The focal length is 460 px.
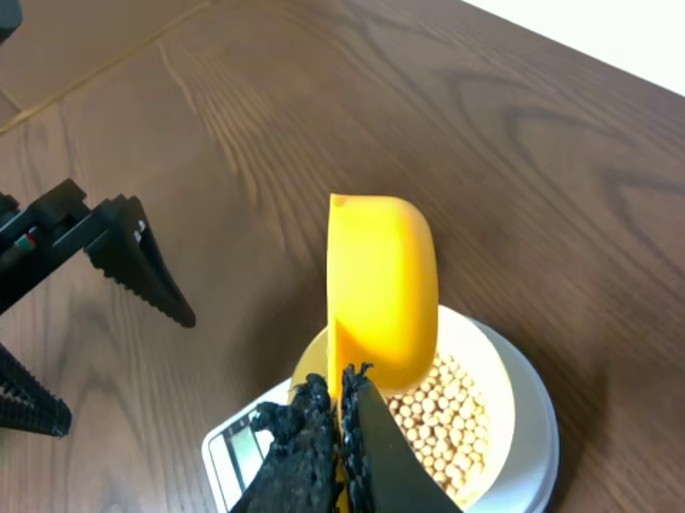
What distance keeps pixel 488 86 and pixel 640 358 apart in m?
0.297

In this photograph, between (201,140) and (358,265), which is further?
(201,140)

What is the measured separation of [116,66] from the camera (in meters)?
0.766

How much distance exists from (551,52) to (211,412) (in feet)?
1.538

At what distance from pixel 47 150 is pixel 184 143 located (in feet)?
0.872

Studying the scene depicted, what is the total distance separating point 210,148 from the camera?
1.809 feet

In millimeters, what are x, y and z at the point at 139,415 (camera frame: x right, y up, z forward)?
(-169, -132, 376)

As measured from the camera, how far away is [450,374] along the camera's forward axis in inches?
10.87

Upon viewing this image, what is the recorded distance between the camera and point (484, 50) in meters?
0.504

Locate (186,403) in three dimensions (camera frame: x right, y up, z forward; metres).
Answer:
(-0.127, -0.120, 0.369)

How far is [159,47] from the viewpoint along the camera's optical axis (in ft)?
2.475

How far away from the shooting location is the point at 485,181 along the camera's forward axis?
40.7 centimetres

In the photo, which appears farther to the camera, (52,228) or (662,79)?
(662,79)

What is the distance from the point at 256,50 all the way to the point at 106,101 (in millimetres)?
257

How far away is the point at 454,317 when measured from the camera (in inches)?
10.05

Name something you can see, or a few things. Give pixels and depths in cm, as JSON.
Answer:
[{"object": "bowl", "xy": [497, 422], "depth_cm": 23.7}]

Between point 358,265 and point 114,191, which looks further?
point 114,191

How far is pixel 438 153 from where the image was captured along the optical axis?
0.440 meters
